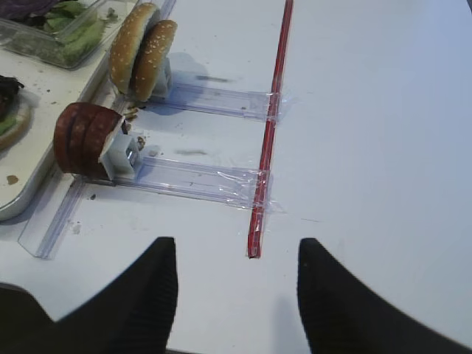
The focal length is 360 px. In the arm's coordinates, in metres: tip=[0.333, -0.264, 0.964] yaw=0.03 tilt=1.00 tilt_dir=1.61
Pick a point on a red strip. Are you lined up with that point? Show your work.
Red strip: pixel (254, 234)
Going straight down, the gripper lands at: (239, 350)
Error right in the image ≈ 0.015 m
Error up in the image ≈ 0.090 m
Image right, in the arm's axes = (cos(yaw), sin(yaw)) = (cos(0.03), sin(0.03)) = (1.000, 0.030)
Image up, in the arm's axes = (-sin(yaw), cos(yaw)) = (-0.030, 1.000)
Move = error right * image right + error up * image up = 0.015 * (1.000, 0.030) + 0.090 * (-0.030, 1.000) = (0.012, 0.090) m
Target = tip + move = (0.333, -0.264) + (0.012, 0.090) = (0.345, -0.174) m
Distance to move = sqrt(0.012^2 + 0.090^2) = 0.091 m
Lined up (within 0.02 m)? 0.091 >= 0.02, so no
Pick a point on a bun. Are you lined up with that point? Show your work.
Bun: pixel (150, 63)
Going straight down, the gripper lands at: (239, 350)
Error right in the image ≈ -0.078 m
Error up in the image ≈ 0.222 m
Image right, in the arm's axes = (cos(yaw), sin(yaw)) = (cos(0.03), sin(0.03)) = (1.000, 0.030)
Image up, in the arm's axes = (-sin(yaw), cos(yaw)) = (-0.030, 1.000)
Move = error right * image right + error up * image up = -0.078 * (1.000, 0.030) + 0.222 * (-0.030, 1.000) = (-0.085, 0.220) m
Target = tip + move = (0.333, -0.264) + (-0.085, 0.220) = (0.248, -0.044) m
Distance to move = sqrt((-0.085)^2 + 0.220^2) = 0.236 m
Lined up (within 0.02 m)? 0.236 >= 0.02, so no
